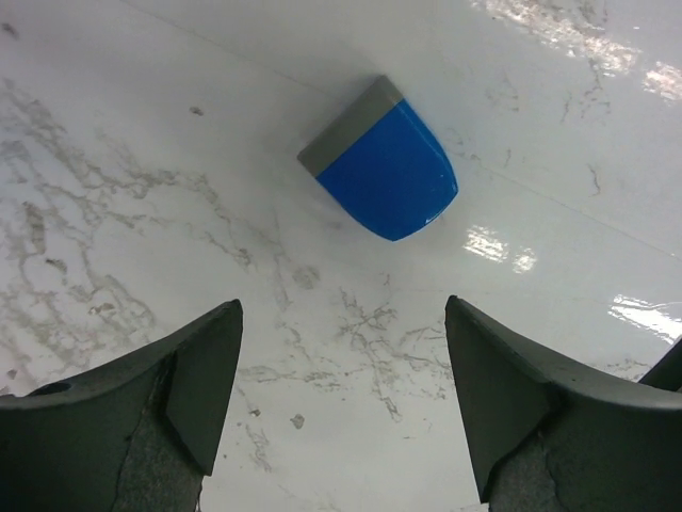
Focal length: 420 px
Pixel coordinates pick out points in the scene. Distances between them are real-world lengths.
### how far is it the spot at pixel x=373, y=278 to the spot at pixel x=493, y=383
about 3.9 inches

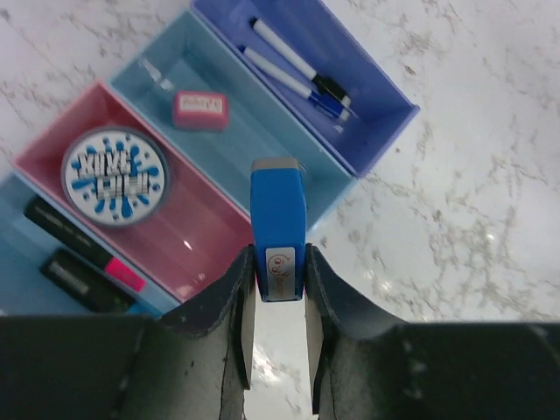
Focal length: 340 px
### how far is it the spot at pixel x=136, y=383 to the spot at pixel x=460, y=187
about 15.3 inches

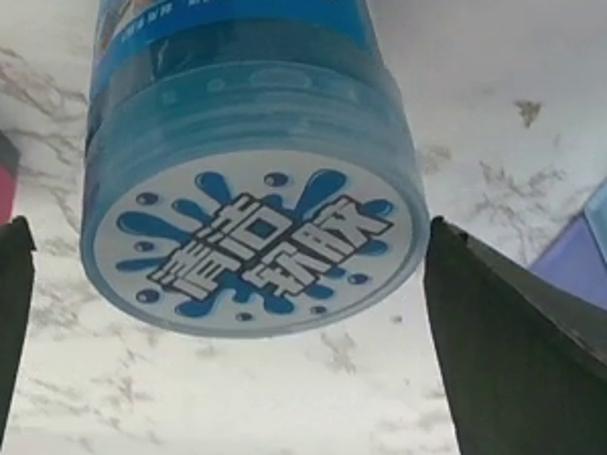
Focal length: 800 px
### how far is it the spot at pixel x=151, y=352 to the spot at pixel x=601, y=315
about 9.5 inches

